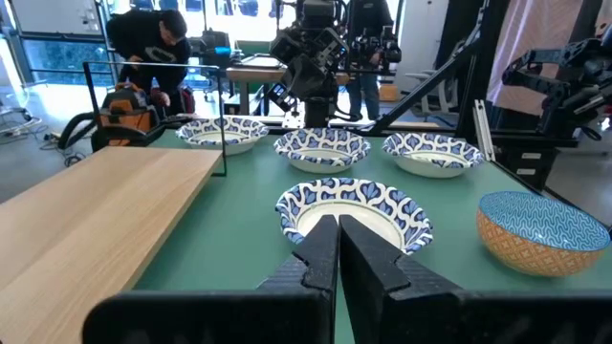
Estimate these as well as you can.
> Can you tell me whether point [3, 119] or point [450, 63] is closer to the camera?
Point [450, 63]
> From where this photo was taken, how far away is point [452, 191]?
52.7 centimetres
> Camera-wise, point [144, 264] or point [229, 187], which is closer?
Point [144, 264]
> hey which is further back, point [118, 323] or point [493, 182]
Point [493, 182]
